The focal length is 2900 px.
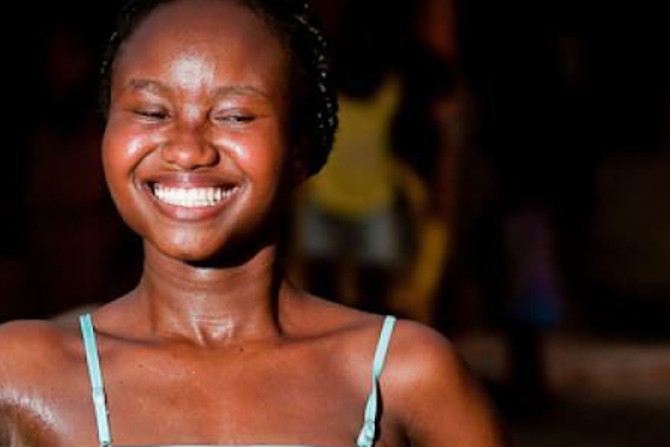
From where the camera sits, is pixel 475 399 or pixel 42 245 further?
pixel 42 245

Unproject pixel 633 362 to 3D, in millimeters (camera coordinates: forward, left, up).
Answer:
(19678, -2013, -937)

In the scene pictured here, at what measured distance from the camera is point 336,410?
3.31 meters

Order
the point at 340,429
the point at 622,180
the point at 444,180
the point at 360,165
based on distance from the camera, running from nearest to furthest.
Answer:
1. the point at 340,429
2. the point at 360,165
3. the point at 444,180
4. the point at 622,180

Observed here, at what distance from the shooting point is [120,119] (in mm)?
3350

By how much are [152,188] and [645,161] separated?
19.6m

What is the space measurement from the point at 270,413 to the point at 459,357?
0.26 metres

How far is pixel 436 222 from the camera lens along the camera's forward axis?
45.9 ft

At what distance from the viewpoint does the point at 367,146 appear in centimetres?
1260

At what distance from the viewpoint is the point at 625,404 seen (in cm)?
1693

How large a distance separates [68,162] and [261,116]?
1127 centimetres

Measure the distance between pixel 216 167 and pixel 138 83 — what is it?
13 cm

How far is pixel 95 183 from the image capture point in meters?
14.6

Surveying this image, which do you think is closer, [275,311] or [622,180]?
[275,311]

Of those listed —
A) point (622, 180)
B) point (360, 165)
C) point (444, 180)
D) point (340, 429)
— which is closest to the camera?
point (340, 429)

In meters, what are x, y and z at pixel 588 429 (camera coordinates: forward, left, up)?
(14.87, -1.29, -1.05)

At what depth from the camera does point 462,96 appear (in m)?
21.0

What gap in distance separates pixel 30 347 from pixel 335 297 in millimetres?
10031

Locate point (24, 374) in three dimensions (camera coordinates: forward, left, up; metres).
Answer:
(3.27, 0.35, -0.17)

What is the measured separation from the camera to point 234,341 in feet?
11.4

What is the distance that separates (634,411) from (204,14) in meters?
13.2

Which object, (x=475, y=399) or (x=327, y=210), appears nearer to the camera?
(x=475, y=399)

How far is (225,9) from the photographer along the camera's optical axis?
3.39 meters
